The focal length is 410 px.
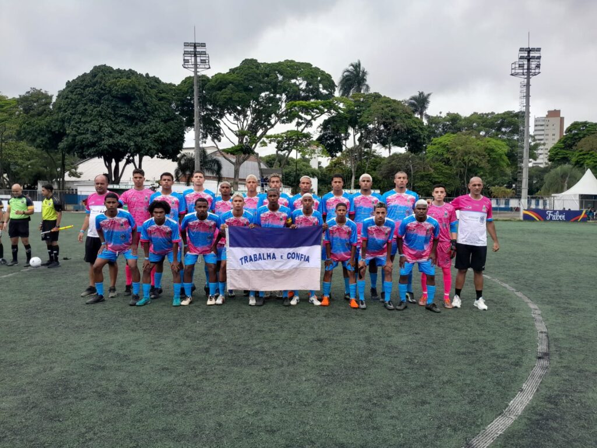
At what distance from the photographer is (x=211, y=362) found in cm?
412

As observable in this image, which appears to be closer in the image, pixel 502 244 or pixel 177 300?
pixel 177 300

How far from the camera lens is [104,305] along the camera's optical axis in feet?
20.3

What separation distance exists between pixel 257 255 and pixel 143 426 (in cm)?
358

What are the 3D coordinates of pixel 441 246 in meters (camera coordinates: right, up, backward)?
(2.27, -0.36, -6.53)

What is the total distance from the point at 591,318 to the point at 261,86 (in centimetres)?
3305

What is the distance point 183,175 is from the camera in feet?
124

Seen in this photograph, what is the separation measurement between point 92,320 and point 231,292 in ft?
7.14

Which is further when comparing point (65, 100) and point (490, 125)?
point (490, 125)

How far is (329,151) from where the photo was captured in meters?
42.8

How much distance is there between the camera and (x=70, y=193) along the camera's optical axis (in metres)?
39.2

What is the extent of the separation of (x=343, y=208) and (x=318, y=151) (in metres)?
32.1

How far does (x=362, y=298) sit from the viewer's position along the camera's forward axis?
245 inches

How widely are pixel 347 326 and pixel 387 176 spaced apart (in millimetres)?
39871

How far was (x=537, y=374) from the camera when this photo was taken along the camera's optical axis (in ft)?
12.9

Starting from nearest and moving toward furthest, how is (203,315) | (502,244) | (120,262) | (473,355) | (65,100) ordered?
(473,355) → (203,315) → (120,262) → (502,244) → (65,100)

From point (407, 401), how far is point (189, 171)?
119ft

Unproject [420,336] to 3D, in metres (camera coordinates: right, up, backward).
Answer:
(1.47, -1.36, -4.95)

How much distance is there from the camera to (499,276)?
8.91 metres

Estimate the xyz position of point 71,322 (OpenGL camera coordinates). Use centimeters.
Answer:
(-298, -129, -537)

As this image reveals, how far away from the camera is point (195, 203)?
6.02m

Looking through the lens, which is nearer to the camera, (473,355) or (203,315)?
(473,355)

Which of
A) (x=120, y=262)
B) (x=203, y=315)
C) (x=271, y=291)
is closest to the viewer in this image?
(x=203, y=315)
